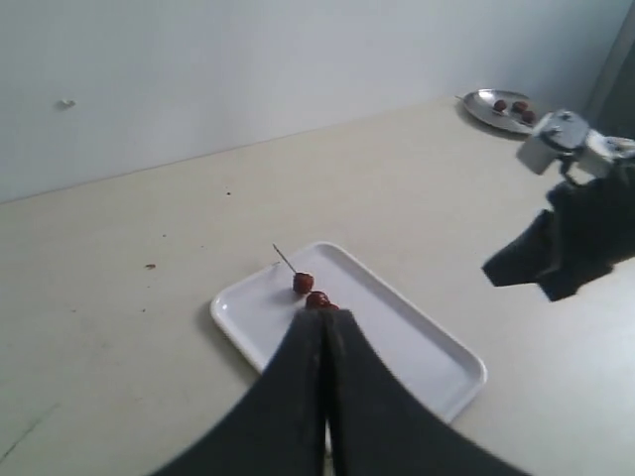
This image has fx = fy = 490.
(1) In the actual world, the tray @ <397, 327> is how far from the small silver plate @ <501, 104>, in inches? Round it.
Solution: Somewhere around 27 inches.
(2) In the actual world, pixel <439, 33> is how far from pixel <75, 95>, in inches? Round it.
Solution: Somewhere around 26 inches.
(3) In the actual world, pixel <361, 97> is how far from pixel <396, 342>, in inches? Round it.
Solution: Somewhere around 21 inches.
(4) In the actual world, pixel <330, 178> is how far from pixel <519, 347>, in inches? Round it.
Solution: Somewhere around 14 inches.
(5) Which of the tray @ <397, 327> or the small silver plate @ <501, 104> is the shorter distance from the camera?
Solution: The tray is closer.
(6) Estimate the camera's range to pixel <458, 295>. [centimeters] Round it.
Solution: The depth is 60 centimeters.
